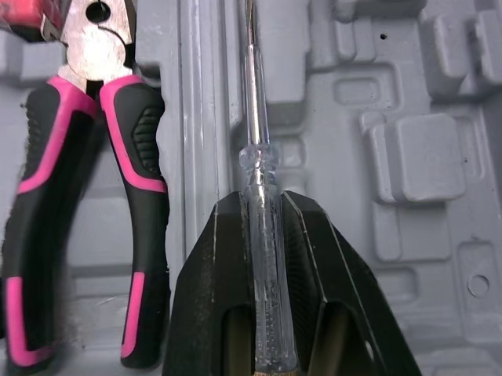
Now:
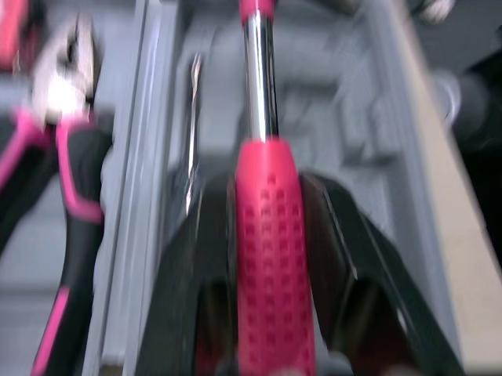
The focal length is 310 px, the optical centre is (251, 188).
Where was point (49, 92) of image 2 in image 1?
[88, 55]
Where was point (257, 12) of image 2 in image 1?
out of view
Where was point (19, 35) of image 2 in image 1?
out of view
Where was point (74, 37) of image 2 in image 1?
out of view
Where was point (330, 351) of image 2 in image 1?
on the gripper
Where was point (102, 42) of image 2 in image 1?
out of view
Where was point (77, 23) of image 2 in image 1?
out of view
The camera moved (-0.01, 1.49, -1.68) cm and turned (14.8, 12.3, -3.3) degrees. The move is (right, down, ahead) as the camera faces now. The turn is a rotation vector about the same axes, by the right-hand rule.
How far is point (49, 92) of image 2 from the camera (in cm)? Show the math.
Match in image 1: (88, 55)
Lens distortion: small
Corrected for the turn = (88, 55) rotated by (-14.8, -12.3, 3.3) degrees = (16, 119)
Parallax in x = 16 - 49 = -33 px
Pixels from centre = 16 - 251 = -235 px
Depth = (focal length * move right - pixels from centre * move ahead) / parallax = (310 * (-0.01) - (-235) * (-1.68)) / (-33) = (-3.1 - 394.8) / (-33) = -397.9 / (-33) = 12.1 cm
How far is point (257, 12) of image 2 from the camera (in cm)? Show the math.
Match in image 1: out of view, so can't triangulate
Estimated depth: about 10.9 cm
